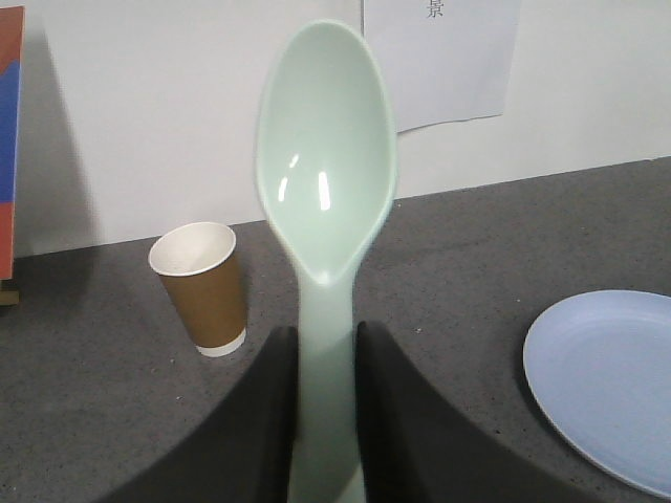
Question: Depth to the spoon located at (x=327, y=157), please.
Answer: around 13.3 centimeters

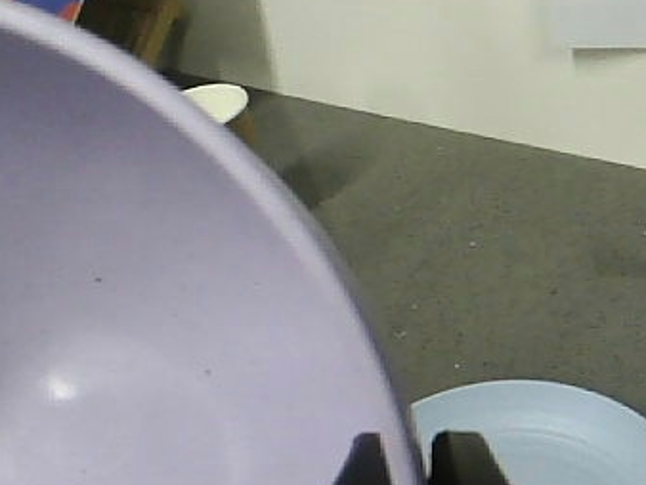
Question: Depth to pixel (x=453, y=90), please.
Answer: around 91.1 centimeters

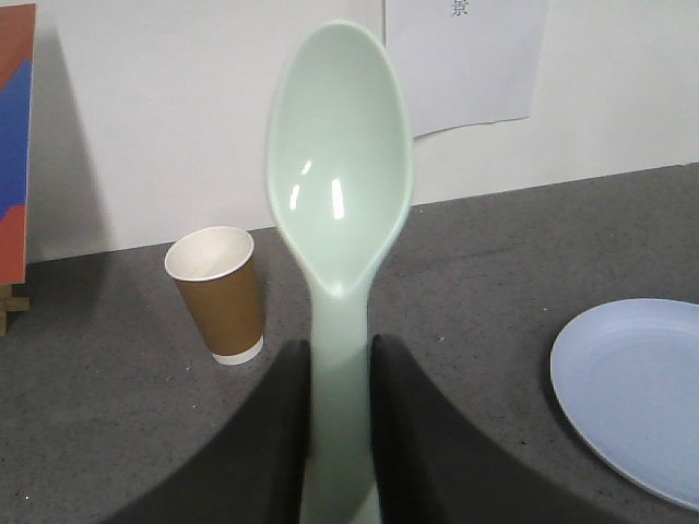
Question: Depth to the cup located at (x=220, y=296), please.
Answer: around 51.0 centimeters

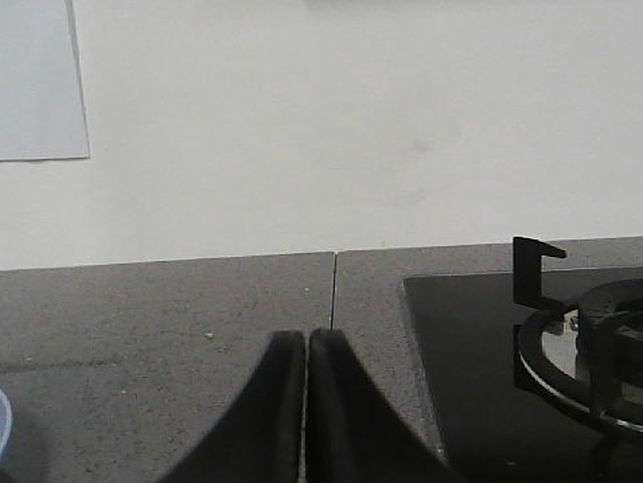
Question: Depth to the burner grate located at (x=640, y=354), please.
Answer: around 35.7 centimeters

